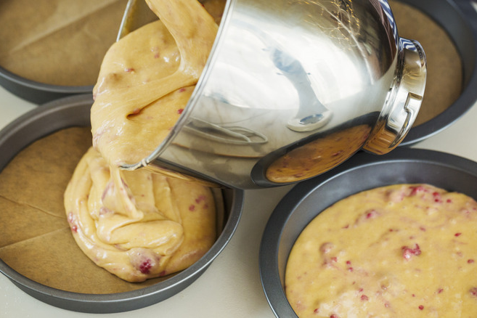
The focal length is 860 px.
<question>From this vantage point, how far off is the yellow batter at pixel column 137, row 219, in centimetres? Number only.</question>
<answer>72.3</answer>
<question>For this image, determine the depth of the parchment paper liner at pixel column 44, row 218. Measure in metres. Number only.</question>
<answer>0.757</answer>
